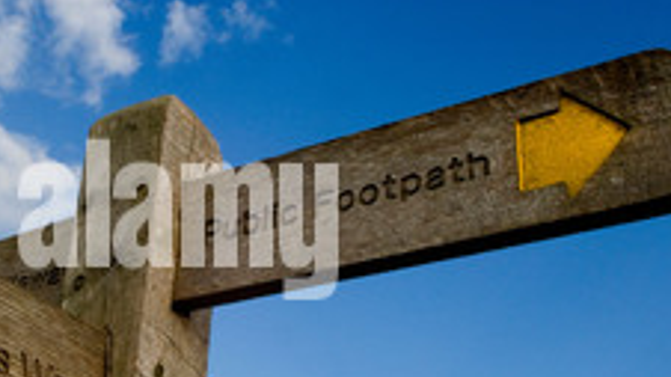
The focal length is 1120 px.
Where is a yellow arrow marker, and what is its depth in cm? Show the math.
Location: (565, 146)
Edge pixels: (518, 167), (622, 123)
Size in the image = √((622 − 518)² + (167 − 123)²) = 113 px
Real size ≈ 8.3 cm
Distance = focal length × real size ÷ size in the image = 1120 × 8.3 ÷ 113 = 82.3 cm
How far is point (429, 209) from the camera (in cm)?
85.8
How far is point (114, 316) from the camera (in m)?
0.93
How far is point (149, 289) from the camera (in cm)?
92.5
